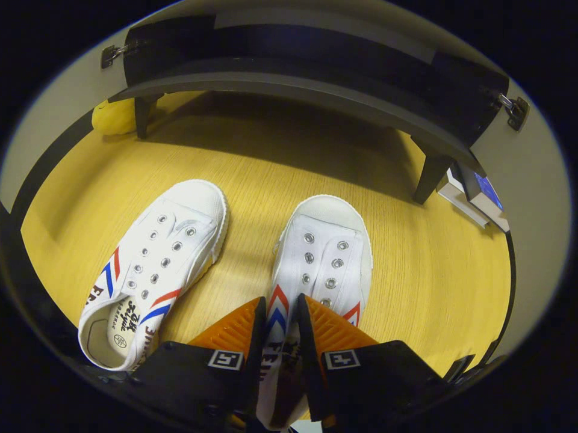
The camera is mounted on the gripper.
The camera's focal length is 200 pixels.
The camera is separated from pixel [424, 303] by 6.0in.
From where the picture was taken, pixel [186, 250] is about 4.7in away.
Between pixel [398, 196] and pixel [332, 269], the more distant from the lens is pixel [398, 196].
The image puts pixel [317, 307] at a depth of 4.4in.
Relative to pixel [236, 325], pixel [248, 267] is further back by 2.3in.
